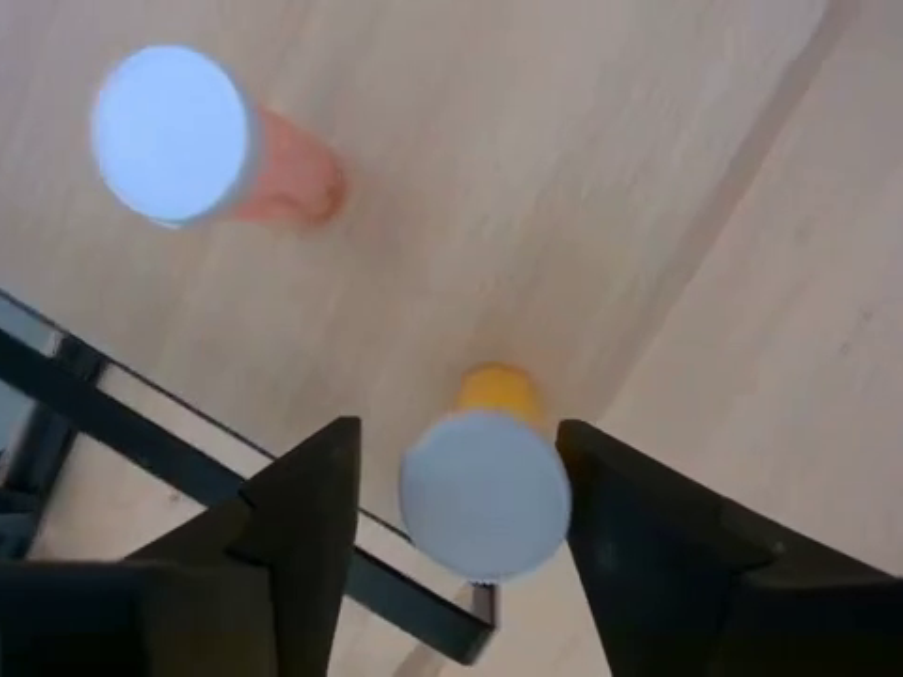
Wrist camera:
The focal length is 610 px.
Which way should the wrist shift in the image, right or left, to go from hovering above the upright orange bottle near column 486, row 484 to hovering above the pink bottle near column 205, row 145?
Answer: Left
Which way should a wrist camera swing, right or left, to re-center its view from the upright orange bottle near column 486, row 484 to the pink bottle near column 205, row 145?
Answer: Left
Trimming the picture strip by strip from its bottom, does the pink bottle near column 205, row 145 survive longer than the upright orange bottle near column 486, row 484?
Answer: Yes
